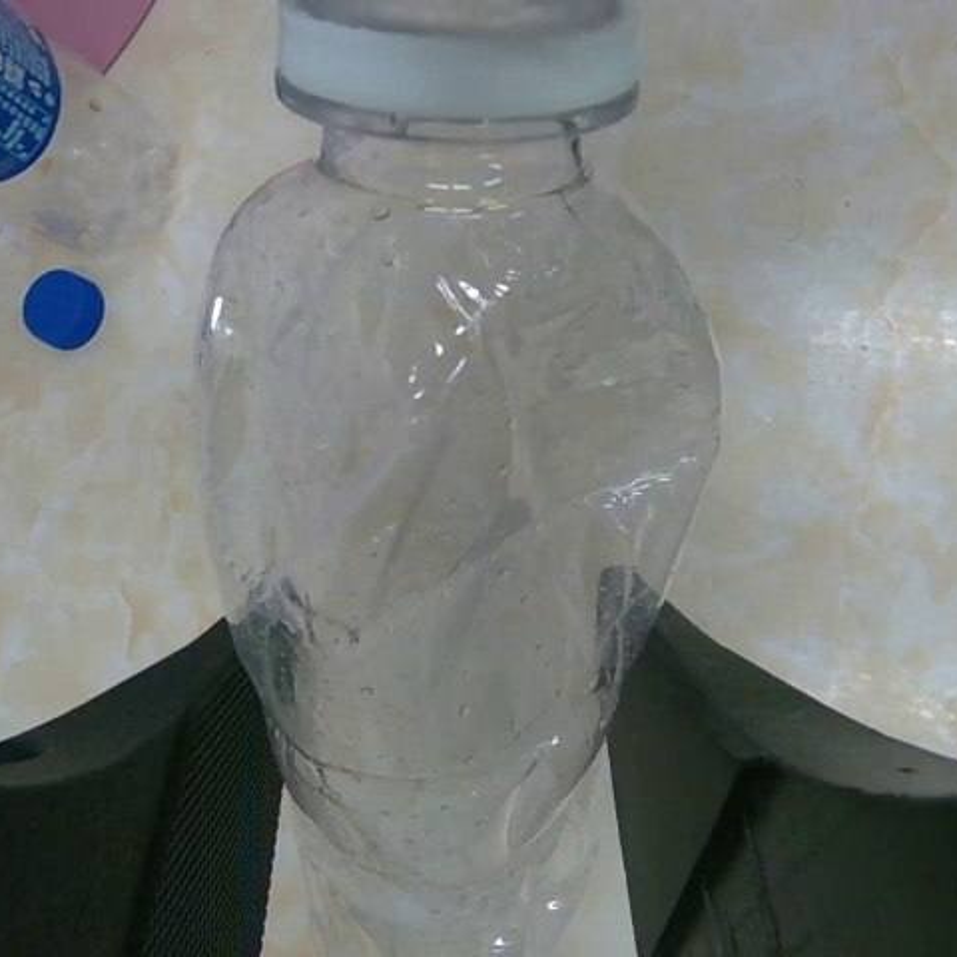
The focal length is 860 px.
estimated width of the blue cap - 1.2 inches
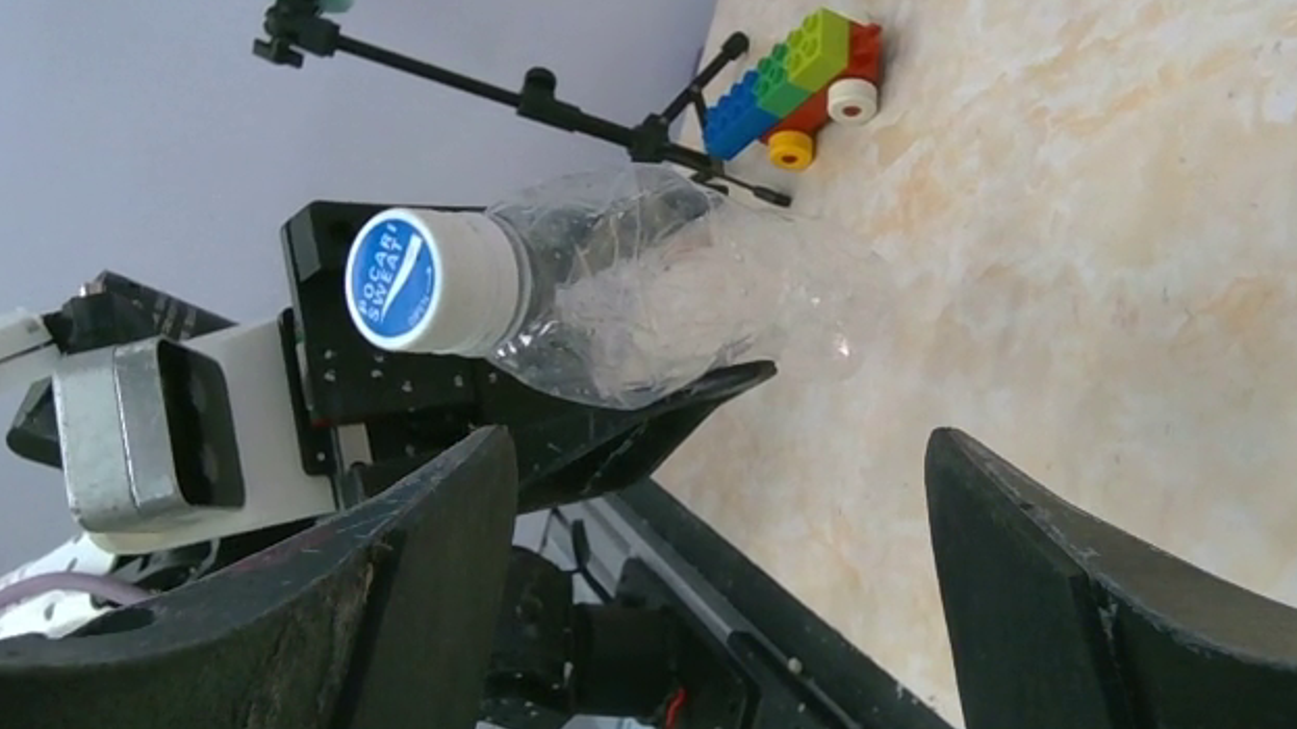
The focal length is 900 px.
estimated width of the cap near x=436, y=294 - 1.4 inches
